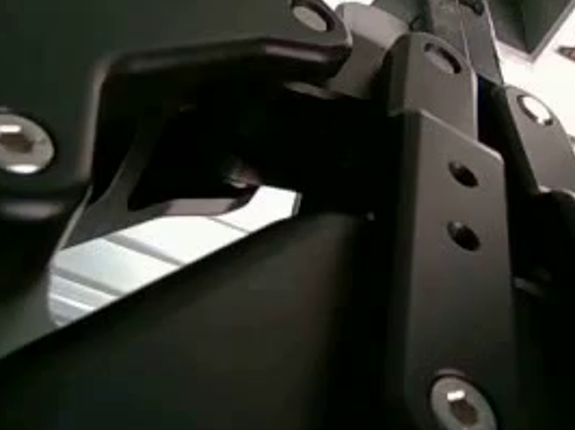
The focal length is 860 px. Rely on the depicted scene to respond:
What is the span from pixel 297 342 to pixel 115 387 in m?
0.018

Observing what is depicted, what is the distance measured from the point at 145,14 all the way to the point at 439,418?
5.9cm

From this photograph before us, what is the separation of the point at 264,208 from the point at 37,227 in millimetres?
356

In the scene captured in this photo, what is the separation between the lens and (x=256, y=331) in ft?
0.254

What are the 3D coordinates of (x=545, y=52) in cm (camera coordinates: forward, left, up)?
(29.4, -9.1, 5.7)

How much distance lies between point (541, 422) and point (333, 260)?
0.086 feet

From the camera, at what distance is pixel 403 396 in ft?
0.224

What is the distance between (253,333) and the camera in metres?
0.077

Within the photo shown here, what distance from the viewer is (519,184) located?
0.384ft

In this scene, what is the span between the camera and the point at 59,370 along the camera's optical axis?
0.066 metres

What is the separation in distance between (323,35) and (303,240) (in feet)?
0.123

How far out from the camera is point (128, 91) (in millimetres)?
96

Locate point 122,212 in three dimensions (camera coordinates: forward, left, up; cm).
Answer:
(10.6, 2.0, 0.0)

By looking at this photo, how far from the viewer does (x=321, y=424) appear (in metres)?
0.072

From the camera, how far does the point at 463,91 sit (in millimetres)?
121

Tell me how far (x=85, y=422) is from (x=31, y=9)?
4.8cm

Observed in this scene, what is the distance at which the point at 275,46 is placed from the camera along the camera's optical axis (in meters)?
0.109

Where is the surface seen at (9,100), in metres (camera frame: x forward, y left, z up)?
(0.080, 0.025, 0.011)
